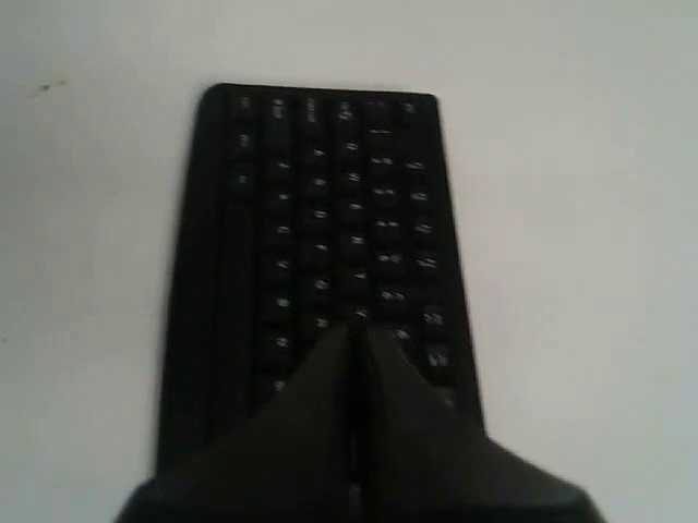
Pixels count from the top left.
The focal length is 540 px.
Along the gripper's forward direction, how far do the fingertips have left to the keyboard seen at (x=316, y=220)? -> roughly 16.1 cm
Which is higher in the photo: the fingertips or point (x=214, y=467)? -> the fingertips
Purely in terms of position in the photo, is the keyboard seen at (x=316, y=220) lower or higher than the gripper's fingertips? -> higher
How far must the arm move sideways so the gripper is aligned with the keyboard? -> 1.6 cm left
